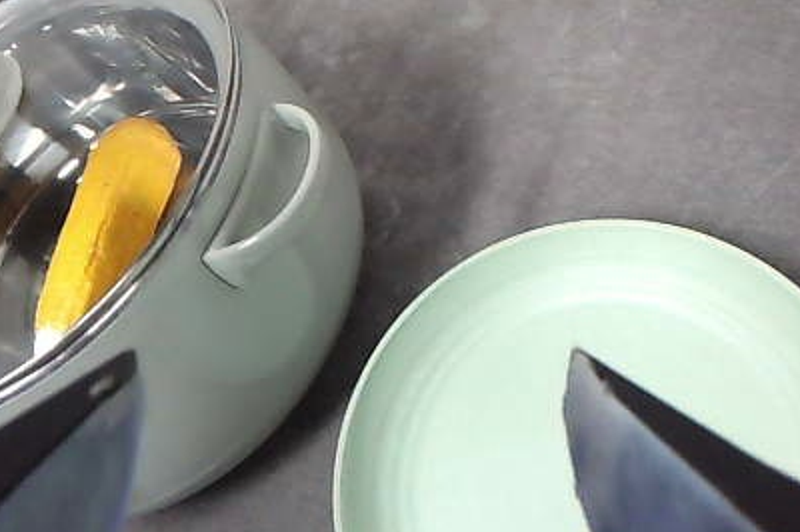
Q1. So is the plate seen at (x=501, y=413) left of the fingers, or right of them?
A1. right

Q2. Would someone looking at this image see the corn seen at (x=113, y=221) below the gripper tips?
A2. no

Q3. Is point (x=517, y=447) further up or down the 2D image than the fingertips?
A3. down

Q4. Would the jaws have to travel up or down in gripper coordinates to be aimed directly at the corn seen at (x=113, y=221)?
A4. down

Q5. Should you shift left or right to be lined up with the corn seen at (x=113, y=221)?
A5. left

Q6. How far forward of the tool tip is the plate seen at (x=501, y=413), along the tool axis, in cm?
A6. 20.1 cm

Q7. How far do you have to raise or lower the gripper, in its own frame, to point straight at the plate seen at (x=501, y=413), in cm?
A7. down by 14.6 cm

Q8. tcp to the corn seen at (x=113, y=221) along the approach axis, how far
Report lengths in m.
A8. 0.282 m

